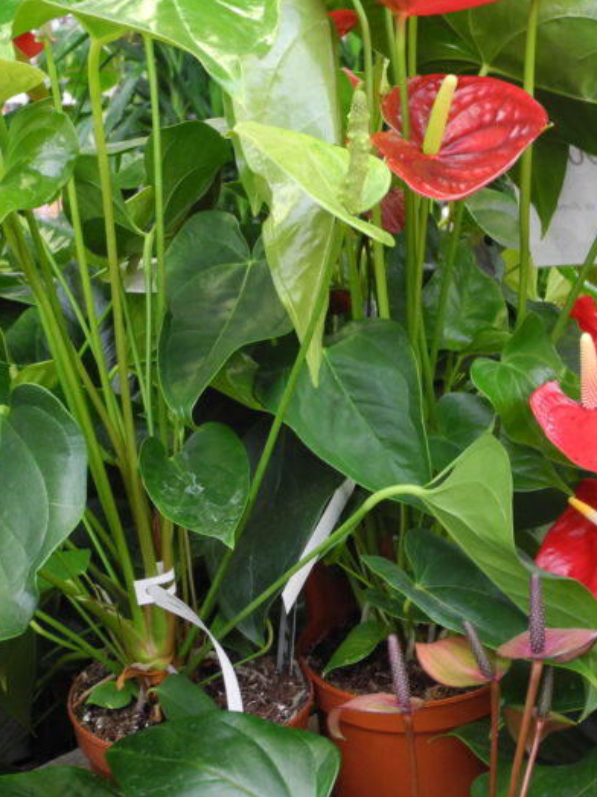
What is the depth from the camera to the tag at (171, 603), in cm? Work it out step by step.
Edge pixels: (148, 577), (238, 712)
Physical span across the line of sight ≈ 11.9 cm
Span in pixels = sqrt((238 - 148)^2 + (712 - 577)^2) = 162 px
Focal length ≈ 1260 px
Depth = focal length * physical span / span in pixels = 1260 * 11.9 / 162 = 92.6 cm
